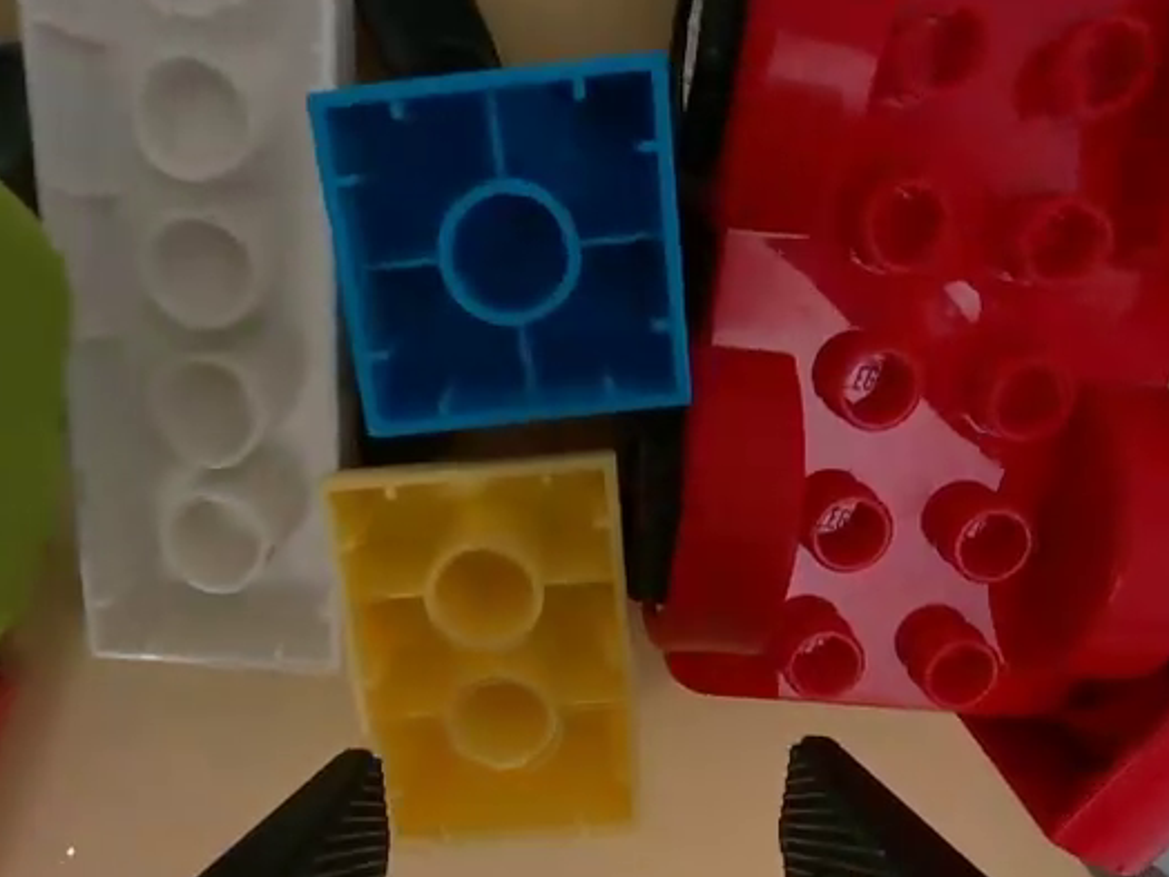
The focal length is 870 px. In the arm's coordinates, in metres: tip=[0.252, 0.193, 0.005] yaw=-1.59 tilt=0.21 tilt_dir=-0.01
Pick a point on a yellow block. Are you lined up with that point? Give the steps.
Yellow block: at (503, 652)
Going straight down, the gripper lands at: (587, 756)
Gap right in the image ~ -0.009 m
Gap up in the image ~ 0.013 m
Image right, in the arm's axes = (cos(yaw), sin(yaw)) = (cos(-1.59), sin(-1.59)) = (-0.019, -1.000)
Image up, in the arm's axes = (-sin(yaw), cos(yaw)) = (1.000, -0.019)
Move = gap right * image right + gap up * image up = -0.009 * (-0.019, -1.000) + 0.013 * (1.000, -0.019) = (0.013, 0.009) m
Goal = tip + move = (0.252, 0.193) + (0.013, 0.009) = (0.265, 0.202) m
Length of the move = sqrt(0.013**2 + 0.009**2) = 0.016 m
Lined up (within 0.02 m)? 0.016 < 0.02, so yes
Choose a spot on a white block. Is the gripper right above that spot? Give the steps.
White block: at (141, 601)
Going straight down, the gripper lands at: (587, 756)
Gap right in the image ~ -0.057 m
Gap up in the image ~ 0.014 m
Image right, in the arm's axes = (cos(yaw), sin(yaw)) = (cos(-1.59), sin(-1.59)) = (-0.019, -1.000)
Image up, in the arm's axes = (-sin(yaw), cos(yaw)) = (1.000, -0.019)
Move = gap right * image right + gap up * image up = -0.057 * (-0.019, -1.000) + 0.014 * (1.000, -0.019) = (0.015, 0.057) m
Goal = tip + move = (0.252, 0.193) + (0.015, 0.057) = (0.267, 0.250) m
Length of the move = sqrt(0.015**2 + 0.057**2) = 0.059 m
Lined up (within 0.02 m)? 0.059 >= 0.02, so no
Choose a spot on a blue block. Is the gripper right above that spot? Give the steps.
Blue block: at (621, 369)
Going straight down, the gripper lands at: (587, 756)
Gap right in the image ~ 0.003 m
Gap up in the image ~ 0.045 m
Image right, in the arm's axes = (cos(yaw), sin(yaw)) = (cos(-1.59), sin(-1.59)) = (-0.019, -1.000)
Image up, in the arm's axes = (-sin(yaw), cos(yaw)) = (1.000, -0.019)
Move = gap right * image right + gap up * image up = 0.003 * (-0.019, -1.000) + 0.045 * (1.000, -0.019) = (0.045, -0.004) m
Goal = tip + move = (0.252, 0.193) + (0.045, -0.004) = (0.297, 0.189) m
Length of the move = sqrt(0.045**2 + (-0.004)**2) = 0.045 m
Lined up (within 0.02 m)? 0.045 >= 0.02, so no
